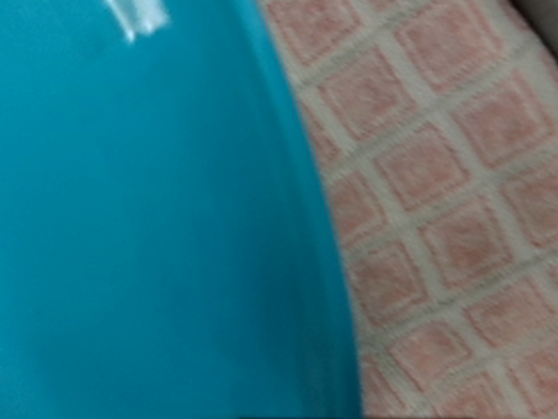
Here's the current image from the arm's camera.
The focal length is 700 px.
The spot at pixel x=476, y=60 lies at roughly 0.152 meters from the camera.
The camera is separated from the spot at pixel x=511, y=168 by 0.157 meters.
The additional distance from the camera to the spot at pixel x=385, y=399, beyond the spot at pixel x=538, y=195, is 0.025 meters.
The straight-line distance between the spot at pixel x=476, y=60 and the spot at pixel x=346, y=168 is 0.040 meters.
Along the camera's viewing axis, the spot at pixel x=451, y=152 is 0.162 meters out.
